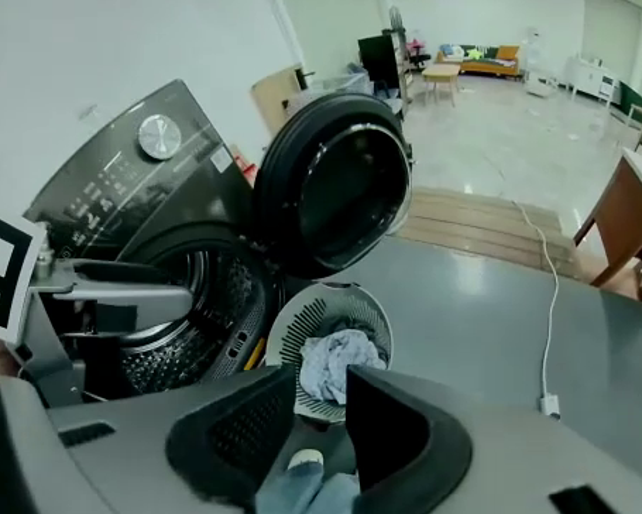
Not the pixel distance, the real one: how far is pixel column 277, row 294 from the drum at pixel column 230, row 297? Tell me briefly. 0.191 meters or so.
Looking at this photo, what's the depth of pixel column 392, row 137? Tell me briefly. I'd say 0.443 meters.
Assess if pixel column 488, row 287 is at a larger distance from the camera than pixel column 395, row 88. No
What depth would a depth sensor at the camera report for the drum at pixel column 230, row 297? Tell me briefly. I'd say 0.652 meters.
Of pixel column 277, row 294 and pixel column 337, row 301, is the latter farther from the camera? Yes
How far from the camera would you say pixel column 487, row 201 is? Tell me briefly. Close to 1.116 meters.
